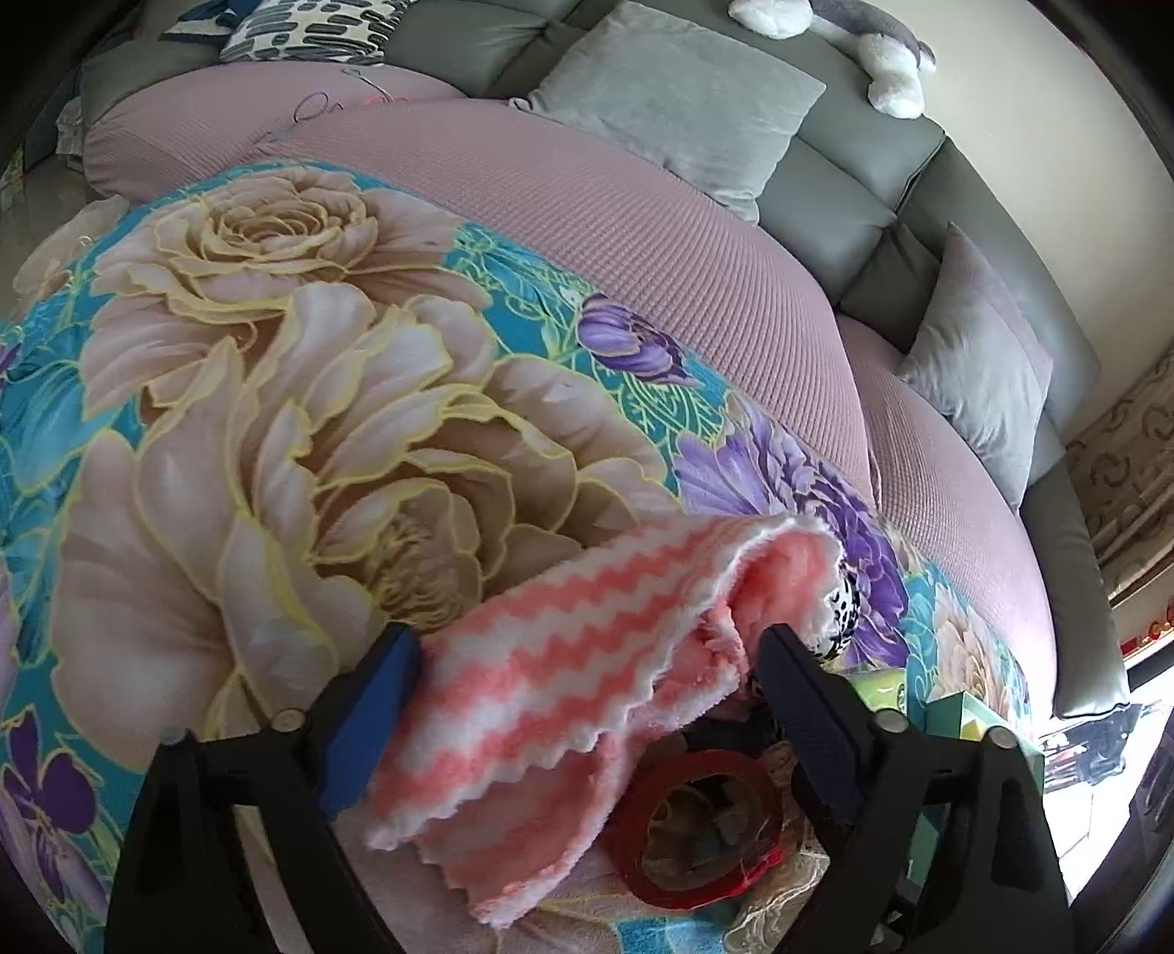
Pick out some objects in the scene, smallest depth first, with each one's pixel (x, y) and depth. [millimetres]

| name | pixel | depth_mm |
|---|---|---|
| pink striped cloth | [528, 718] | 108 |
| red tape roll | [625, 839] | 109 |
| pink striped cloth | [713, 280] | 351 |

